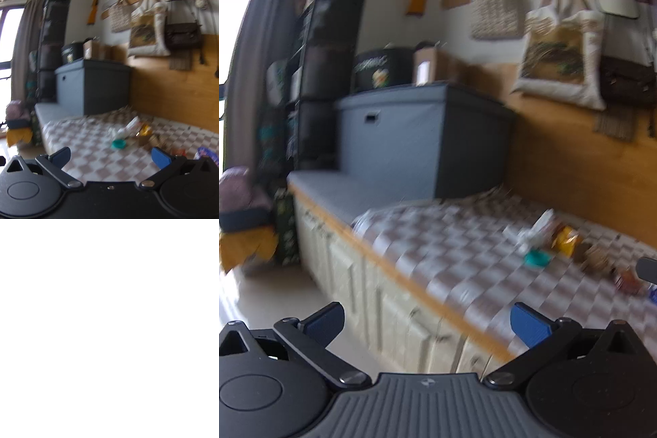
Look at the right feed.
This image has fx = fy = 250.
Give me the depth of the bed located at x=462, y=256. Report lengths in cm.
about 47 cm
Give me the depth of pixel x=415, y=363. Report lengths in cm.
about 55 cm
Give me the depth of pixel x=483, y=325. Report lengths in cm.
about 32 cm
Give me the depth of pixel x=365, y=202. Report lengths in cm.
about 73 cm
